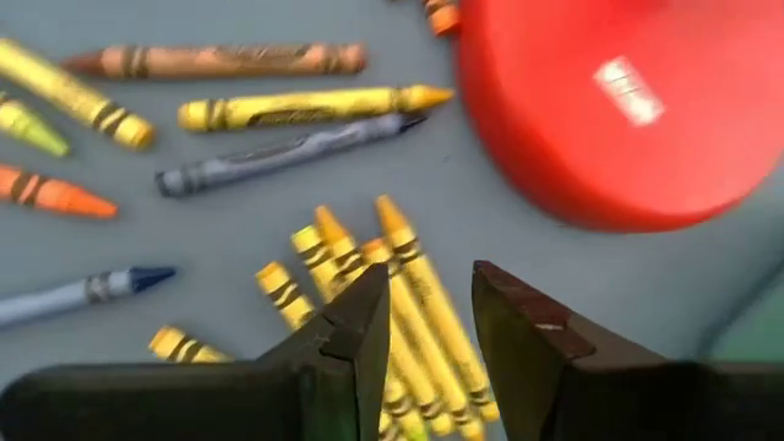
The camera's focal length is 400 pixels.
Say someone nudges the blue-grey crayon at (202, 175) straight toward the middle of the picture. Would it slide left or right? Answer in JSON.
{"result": "right"}
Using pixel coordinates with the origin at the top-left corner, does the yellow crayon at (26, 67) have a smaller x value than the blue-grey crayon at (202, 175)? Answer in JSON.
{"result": "yes"}
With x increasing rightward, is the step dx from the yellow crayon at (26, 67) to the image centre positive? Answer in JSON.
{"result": "yes"}
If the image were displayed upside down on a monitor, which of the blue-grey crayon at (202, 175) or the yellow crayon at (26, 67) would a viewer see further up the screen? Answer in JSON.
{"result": "the blue-grey crayon"}
